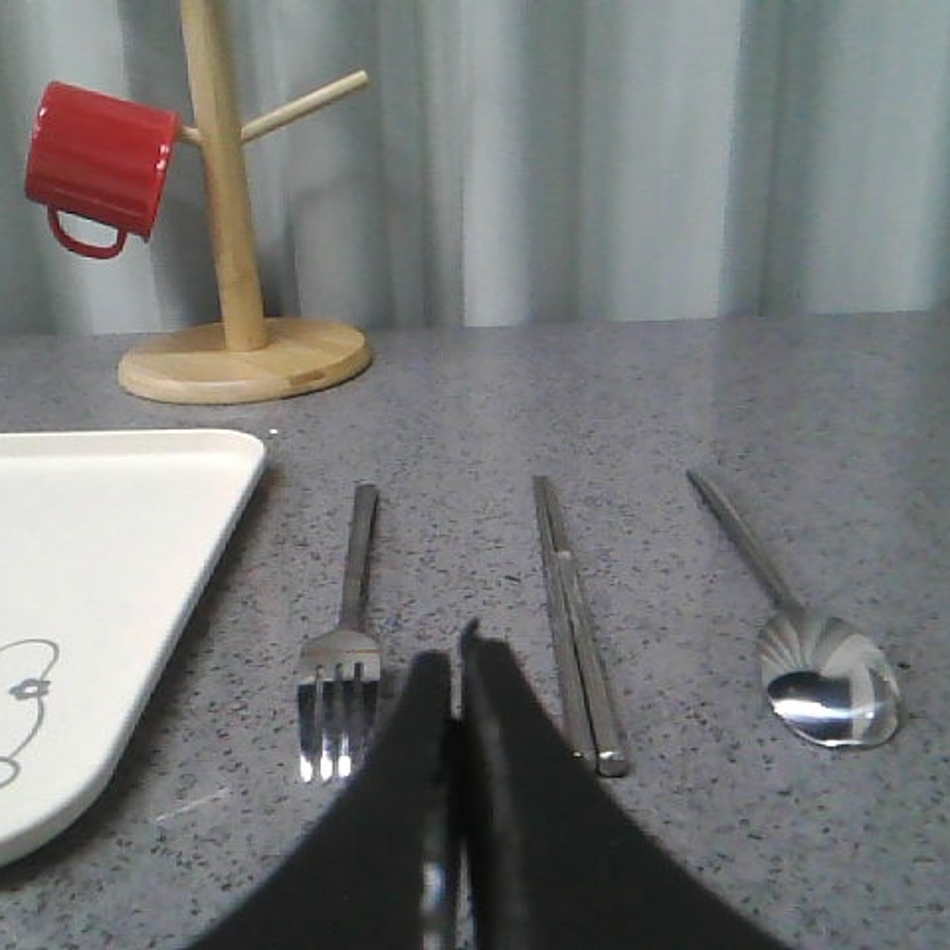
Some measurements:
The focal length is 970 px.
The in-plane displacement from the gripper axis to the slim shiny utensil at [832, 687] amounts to 0.103 m right and 0.085 m down.
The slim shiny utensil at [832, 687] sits 0.188 m from the gripper's fingertips.
